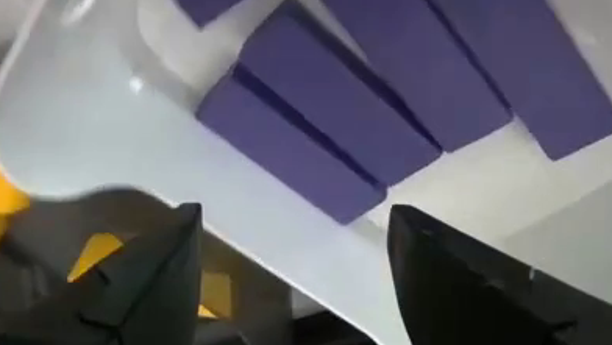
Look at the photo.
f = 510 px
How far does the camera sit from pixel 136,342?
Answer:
From the viewpoint of this photo, pixel 136,342 is 6.0 centimetres away.
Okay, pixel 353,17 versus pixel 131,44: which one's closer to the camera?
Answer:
Of pixel 353,17 and pixel 131,44, nearest the camera position is pixel 353,17.
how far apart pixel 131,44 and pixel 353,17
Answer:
The real-world distance between pixel 131,44 and pixel 353,17 is approximately 8.3 centimetres.
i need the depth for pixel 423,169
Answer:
Pixel 423,169 appears at a camera distance of 20.5 centimetres.
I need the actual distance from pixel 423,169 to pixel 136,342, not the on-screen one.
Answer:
Pixel 423,169 and pixel 136,342 sit about 16.1 centimetres from each other.
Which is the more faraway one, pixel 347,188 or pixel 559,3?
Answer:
In this photo, of pixel 347,188 and pixel 559,3, the more distant one is pixel 347,188.
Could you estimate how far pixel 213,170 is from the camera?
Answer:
The distance between the camera and pixel 213,170 comes out to 17.4 centimetres.
